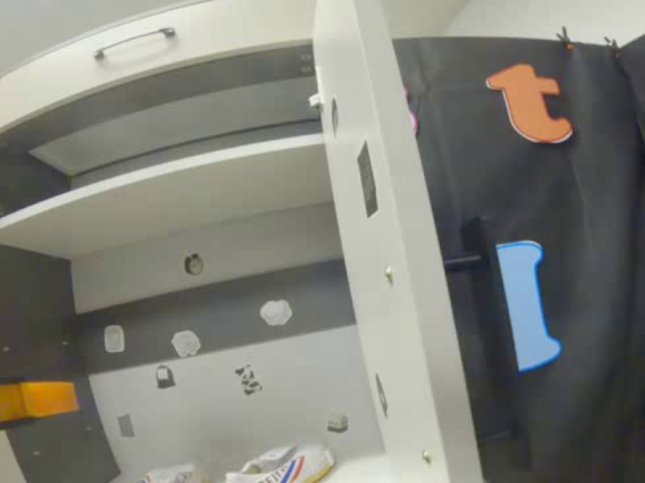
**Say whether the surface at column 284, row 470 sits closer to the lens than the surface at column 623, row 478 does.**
yes

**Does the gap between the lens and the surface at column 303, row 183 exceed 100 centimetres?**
no

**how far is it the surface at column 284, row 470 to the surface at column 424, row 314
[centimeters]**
40.2 centimetres

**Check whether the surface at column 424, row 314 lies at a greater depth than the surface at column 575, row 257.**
no

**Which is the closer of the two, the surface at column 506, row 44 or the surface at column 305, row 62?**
the surface at column 305, row 62

